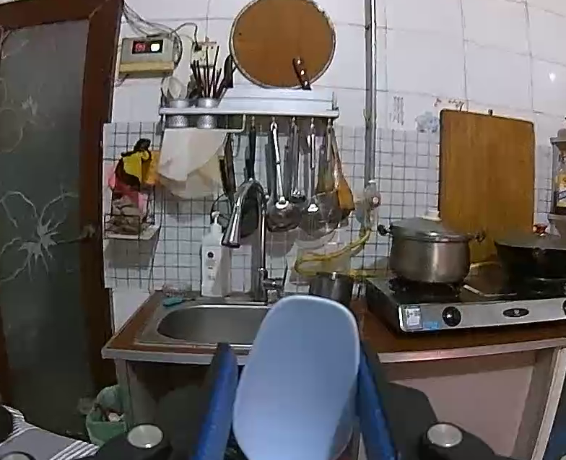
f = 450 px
how much further back is the point at (x=554, y=284) compared to the pale blue plastic spoon seen at (x=297, y=391)
I need it in cm. 110.8 cm
i need the depth for the point at (x=181, y=260)
I need it in cm. 153.9 cm
How far is the point at (x=397, y=346) from where the picture was taken, in cm? 104.3 cm
Could you check if the point at (x=453, y=204) is closer to the camera than 300 cm? yes
Determine whether the point at (x=494, y=312) is positioned farther from the camera than the point at (x=264, y=398). yes
Check: the point at (x=347, y=214) nearer than 70 cm to camera? no
What is the distance between the point at (x=397, y=346) and the pale blue plastic spoon seen at (x=297, y=391), measured point to point, in cm? 100.4 cm
